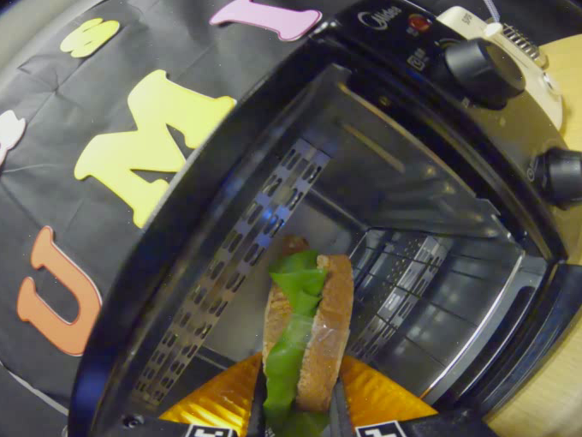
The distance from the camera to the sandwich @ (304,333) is 10.2 centimeters.
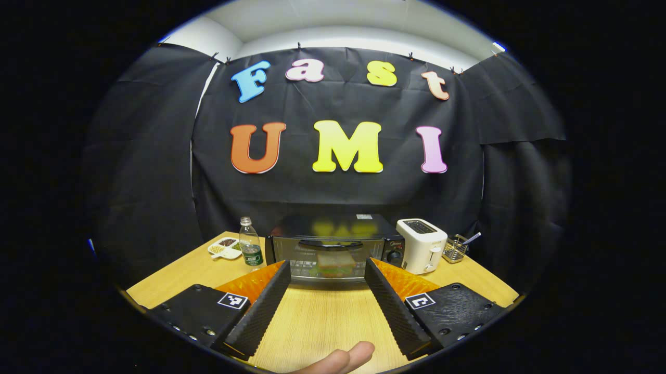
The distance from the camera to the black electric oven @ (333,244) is 34.0 centimeters.
